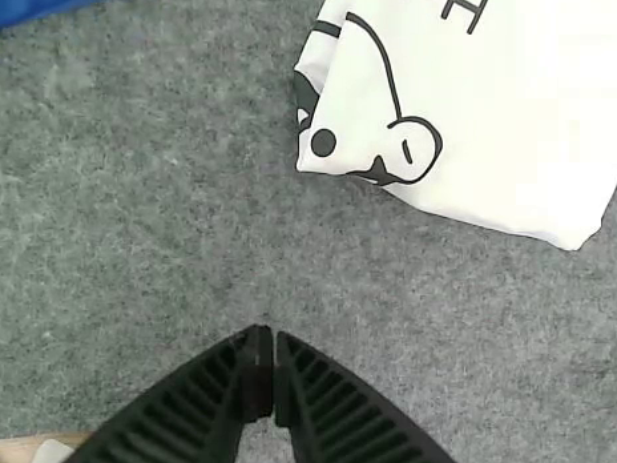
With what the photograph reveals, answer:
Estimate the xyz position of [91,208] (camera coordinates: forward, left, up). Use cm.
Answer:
(24.2, 8.7, 0.9)

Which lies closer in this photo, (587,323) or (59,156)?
(59,156)

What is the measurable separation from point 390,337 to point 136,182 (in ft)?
0.432

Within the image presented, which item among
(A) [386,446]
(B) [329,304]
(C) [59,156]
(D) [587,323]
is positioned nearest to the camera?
(A) [386,446]

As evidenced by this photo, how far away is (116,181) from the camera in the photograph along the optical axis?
24.3 centimetres

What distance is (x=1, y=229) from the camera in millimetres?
235

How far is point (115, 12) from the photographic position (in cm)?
23.8

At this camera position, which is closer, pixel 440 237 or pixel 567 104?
pixel 567 104

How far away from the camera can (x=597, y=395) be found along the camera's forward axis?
0.305 meters

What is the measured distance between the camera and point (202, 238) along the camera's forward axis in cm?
25.3

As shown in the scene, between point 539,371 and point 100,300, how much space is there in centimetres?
21.0

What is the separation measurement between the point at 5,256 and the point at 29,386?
5.4 centimetres

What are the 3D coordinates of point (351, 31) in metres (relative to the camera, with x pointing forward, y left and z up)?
(0.235, -0.017, 0.078)

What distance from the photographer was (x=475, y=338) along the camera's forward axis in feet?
0.941

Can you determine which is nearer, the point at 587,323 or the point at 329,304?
the point at 329,304

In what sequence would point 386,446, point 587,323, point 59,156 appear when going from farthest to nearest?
point 587,323 → point 59,156 → point 386,446

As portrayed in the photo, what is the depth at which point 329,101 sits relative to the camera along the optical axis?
236mm

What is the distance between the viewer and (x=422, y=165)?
0.792 ft

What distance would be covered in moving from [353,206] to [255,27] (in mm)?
86

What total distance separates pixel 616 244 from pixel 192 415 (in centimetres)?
26.5

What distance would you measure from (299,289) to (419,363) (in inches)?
2.74

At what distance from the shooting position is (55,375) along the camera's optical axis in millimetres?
244

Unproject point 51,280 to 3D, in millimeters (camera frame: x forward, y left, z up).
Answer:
(241, 103, -19)
